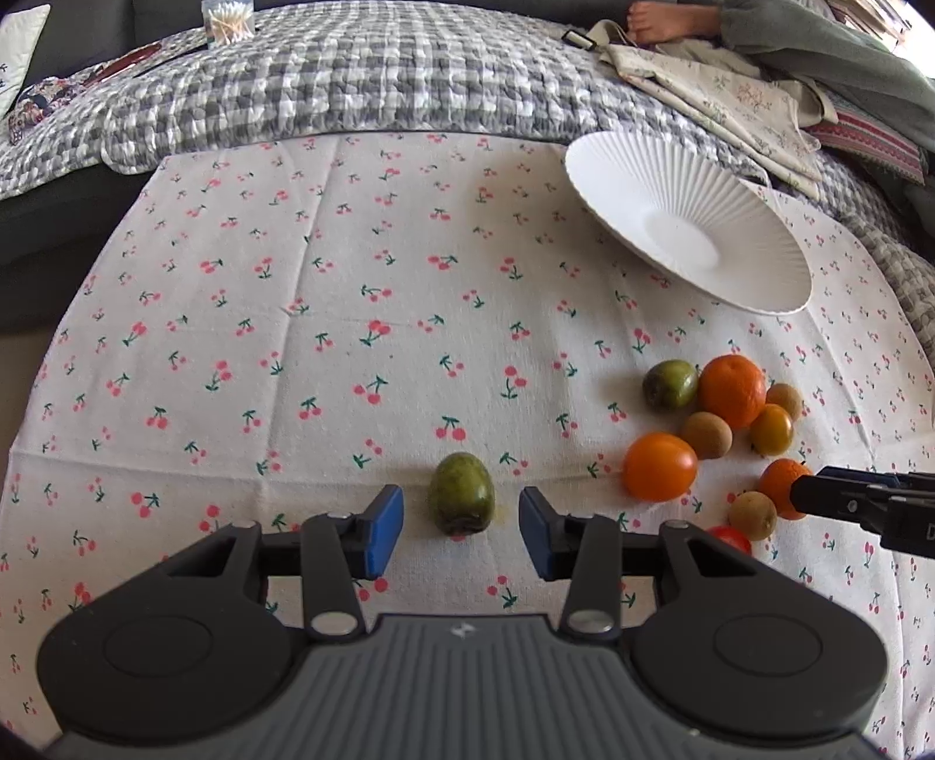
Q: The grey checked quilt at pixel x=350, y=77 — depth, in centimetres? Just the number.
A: 31.5
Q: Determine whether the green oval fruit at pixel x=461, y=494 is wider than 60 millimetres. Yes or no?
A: No
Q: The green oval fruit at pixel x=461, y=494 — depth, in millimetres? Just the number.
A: 167
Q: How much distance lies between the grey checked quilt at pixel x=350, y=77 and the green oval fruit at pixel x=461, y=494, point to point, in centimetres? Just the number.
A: 37.6
